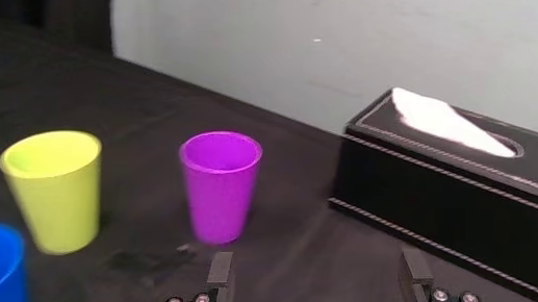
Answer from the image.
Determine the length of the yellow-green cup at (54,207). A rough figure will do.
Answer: That's around 10 cm.
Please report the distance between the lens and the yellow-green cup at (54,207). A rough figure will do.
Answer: The yellow-green cup at (54,207) sits about 29 cm away.
